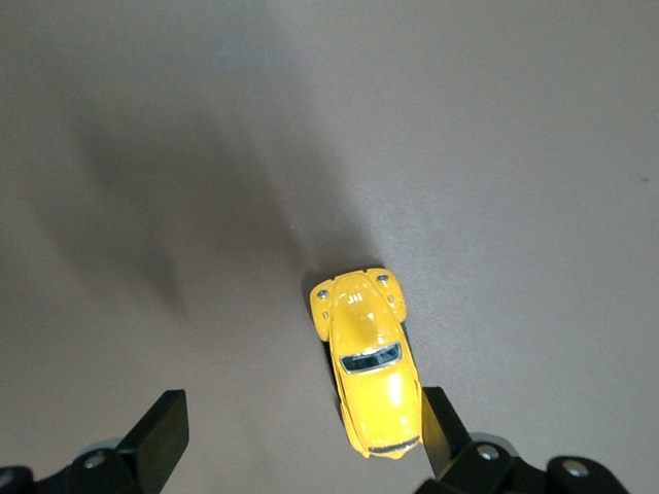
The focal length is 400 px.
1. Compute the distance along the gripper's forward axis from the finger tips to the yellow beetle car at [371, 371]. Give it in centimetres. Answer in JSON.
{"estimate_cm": 1.5}
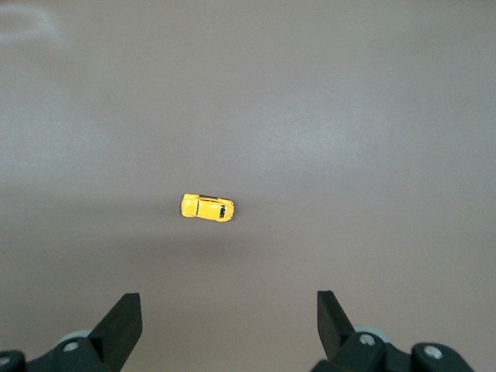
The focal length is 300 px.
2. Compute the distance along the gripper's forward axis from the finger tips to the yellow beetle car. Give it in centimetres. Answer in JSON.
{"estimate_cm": 41.5}
